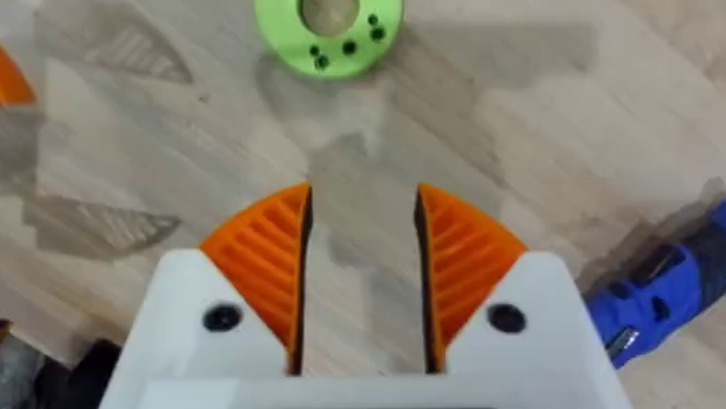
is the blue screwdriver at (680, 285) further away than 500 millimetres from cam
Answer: No
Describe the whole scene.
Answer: A gripper with ribbed orange fingers on white mounts reaches over a pale wood-look surface. A bright green ring with dark dots lies at the top, and a blue and black tool-like object is at the right. Part of an orange object shows at the left edge, and shadows fall across the surface.
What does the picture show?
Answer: It shows a gripper with white and orange jaws above a wooden surface, with a few objects lying around.
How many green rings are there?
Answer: There is one green ring.
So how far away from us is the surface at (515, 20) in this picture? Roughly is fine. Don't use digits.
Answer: Three hundred twenty-two millimetres
